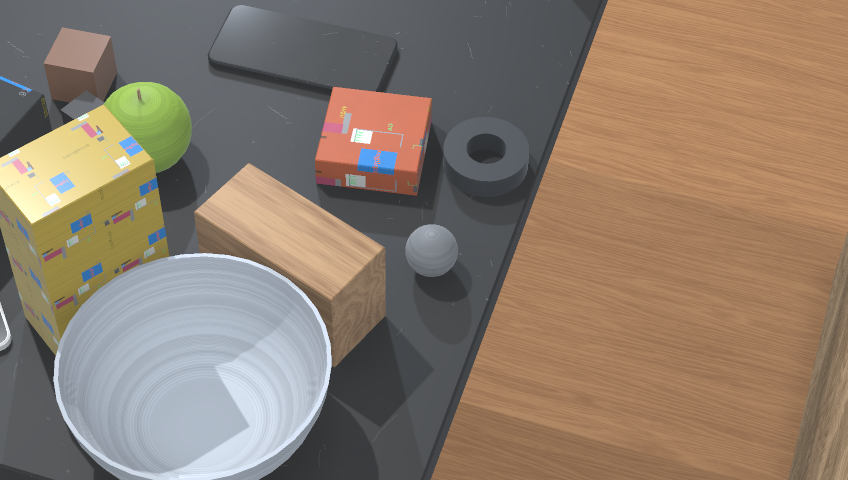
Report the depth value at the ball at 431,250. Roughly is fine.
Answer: around 133 centimeters
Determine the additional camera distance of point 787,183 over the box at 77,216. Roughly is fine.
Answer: around 127 centimeters
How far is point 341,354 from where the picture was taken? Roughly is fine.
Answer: around 130 centimeters
